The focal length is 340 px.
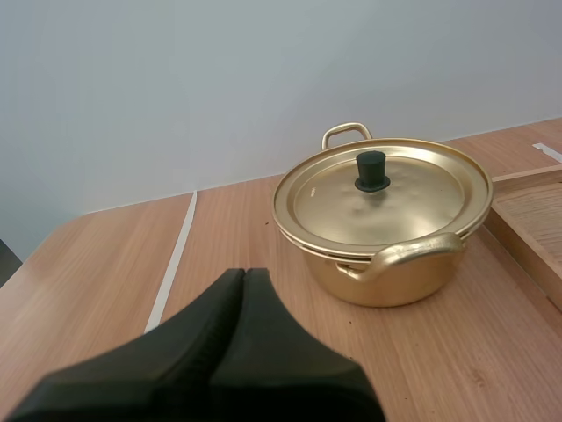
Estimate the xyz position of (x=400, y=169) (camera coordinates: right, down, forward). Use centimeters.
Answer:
(9.8, -3.5, 29.4)

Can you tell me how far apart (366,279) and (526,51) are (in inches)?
15.79

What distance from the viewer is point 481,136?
0.471m

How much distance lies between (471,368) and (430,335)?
0.106 ft

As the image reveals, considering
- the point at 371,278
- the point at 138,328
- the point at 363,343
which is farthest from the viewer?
the point at 138,328

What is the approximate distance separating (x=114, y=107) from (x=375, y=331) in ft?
1.337

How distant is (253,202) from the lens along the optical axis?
450 millimetres

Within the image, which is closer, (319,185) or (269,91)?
(319,185)

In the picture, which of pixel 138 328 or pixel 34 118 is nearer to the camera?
pixel 138 328

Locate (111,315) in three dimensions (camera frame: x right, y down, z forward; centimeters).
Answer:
(-16.9, 10.1, 32.4)

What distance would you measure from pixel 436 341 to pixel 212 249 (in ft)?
0.791

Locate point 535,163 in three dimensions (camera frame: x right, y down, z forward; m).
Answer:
(0.286, -0.053, 0.389)

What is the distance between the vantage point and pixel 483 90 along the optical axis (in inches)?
17.57

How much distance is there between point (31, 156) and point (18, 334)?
0.257m

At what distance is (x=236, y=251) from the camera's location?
14.48 inches

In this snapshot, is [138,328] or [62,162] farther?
[62,162]

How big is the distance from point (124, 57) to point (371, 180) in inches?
13.14

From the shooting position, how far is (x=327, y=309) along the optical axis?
27.9 cm

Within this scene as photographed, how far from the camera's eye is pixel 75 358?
0.289 meters

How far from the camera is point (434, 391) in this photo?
0.209 m

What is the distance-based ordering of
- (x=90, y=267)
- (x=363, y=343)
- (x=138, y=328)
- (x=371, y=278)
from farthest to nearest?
(x=90, y=267) → (x=138, y=328) → (x=363, y=343) → (x=371, y=278)

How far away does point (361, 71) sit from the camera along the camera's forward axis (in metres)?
0.427

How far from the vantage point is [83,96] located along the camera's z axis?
1.398ft
